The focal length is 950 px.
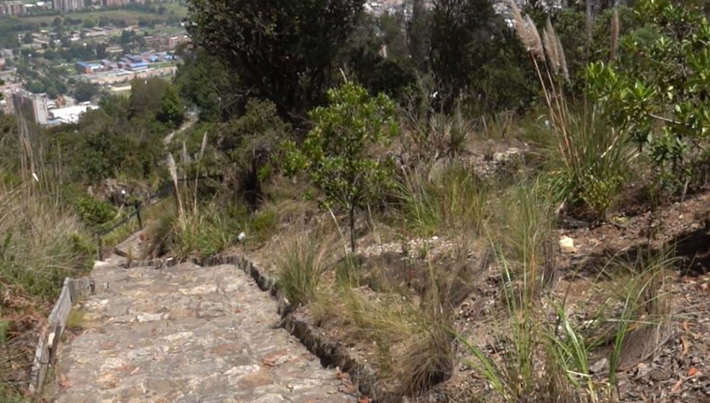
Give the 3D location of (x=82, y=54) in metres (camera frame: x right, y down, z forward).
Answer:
(-9.37, -5.09, 34.00)

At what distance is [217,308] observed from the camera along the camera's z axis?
6697 mm

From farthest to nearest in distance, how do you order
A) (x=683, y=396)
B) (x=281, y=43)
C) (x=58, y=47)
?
(x=58, y=47) → (x=281, y=43) → (x=683, y=396)

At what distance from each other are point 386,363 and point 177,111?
2572 cm

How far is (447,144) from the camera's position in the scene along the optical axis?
8563 mm

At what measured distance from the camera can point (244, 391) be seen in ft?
15.9

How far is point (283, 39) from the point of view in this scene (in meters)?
13.8

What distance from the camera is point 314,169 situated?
6.84 meters

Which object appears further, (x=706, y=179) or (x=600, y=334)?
(x=706, y=179)

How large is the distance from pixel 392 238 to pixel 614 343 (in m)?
2.92

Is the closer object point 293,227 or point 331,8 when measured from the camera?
point 293,227

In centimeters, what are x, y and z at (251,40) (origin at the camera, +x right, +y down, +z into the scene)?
(-147, -231, 1386)

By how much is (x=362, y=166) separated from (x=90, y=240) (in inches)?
169

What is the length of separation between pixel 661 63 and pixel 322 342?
2473 millimetres

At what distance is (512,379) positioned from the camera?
3577 millimetres

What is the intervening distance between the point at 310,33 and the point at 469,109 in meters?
4.33

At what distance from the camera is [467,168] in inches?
276

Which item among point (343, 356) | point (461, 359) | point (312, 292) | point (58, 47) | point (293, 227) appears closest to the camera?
point (461, 359)

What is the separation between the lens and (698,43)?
159 inches

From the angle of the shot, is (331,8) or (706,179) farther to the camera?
(331,8)

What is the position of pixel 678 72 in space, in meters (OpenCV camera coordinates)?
(1.54, -0.62, 4.41)

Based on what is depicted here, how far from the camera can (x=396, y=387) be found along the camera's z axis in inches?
167

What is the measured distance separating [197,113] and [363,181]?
23.1m
